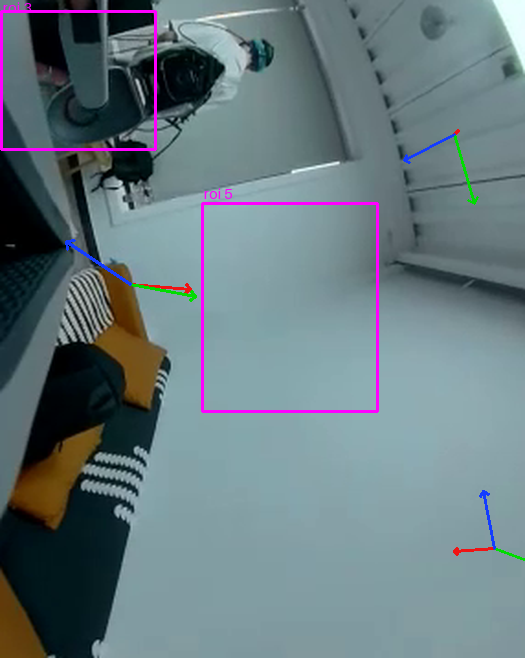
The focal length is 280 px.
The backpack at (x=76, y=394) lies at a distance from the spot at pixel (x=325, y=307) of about 5.7 feet.
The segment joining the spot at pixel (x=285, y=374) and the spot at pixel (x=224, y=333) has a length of 2.0 feet.
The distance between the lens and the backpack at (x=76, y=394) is 1.7 feet.
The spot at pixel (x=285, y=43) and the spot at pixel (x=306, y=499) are 10.4 feet apart.
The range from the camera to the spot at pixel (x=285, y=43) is 5.6 feet.
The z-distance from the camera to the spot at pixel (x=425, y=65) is 4.4 feet.
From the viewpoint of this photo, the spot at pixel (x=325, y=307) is 6.6 feet away.
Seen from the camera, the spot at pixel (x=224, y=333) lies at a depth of 6.1 feet.
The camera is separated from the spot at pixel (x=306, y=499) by 2.7 feet.
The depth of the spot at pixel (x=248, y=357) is 5.2 feet.
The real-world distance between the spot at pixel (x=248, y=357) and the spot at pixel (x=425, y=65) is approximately 7.7 feet.
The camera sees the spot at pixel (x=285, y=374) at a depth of 4.6 feet.
